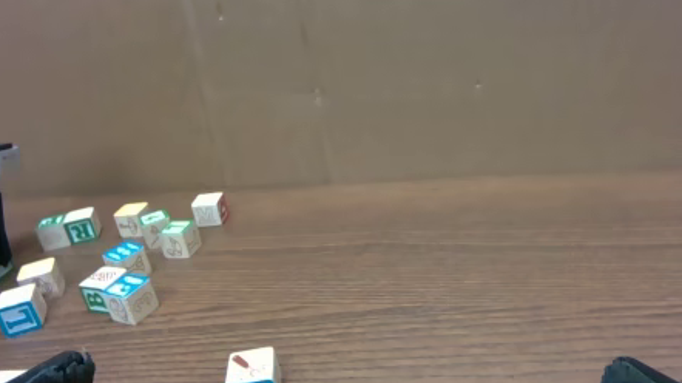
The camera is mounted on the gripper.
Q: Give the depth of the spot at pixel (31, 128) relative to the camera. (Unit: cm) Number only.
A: 73.7
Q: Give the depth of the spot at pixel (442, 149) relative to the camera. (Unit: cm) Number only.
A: 61.0
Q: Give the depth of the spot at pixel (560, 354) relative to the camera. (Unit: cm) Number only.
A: 33.1
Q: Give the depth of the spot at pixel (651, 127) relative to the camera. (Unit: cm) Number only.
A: 54.8
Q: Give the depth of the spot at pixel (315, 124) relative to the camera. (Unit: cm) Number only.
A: 62.7
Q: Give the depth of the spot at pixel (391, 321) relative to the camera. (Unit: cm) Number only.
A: 39.0
